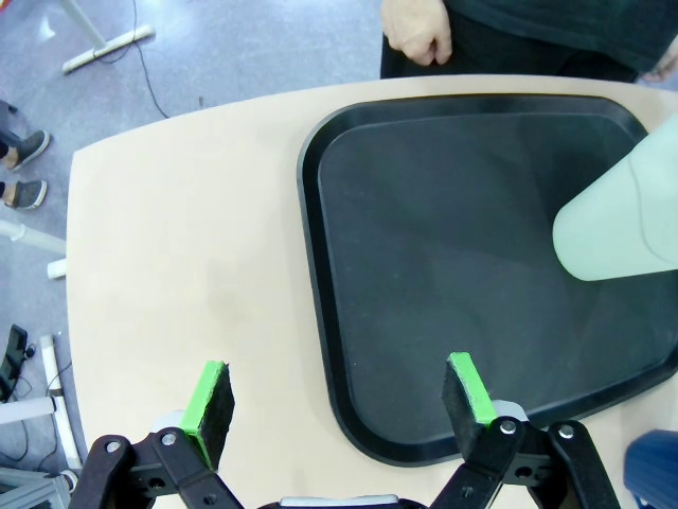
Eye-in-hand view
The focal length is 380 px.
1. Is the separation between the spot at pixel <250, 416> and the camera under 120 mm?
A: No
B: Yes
A
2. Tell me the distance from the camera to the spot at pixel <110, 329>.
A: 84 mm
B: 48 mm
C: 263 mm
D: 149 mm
C
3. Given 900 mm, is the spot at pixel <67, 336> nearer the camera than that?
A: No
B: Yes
A
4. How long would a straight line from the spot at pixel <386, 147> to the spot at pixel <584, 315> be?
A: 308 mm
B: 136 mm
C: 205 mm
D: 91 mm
C
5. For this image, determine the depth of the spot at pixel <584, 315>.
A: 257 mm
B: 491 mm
A
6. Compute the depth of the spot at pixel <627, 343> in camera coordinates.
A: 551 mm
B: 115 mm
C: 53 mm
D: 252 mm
D
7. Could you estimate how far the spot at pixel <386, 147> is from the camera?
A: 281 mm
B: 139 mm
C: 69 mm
A
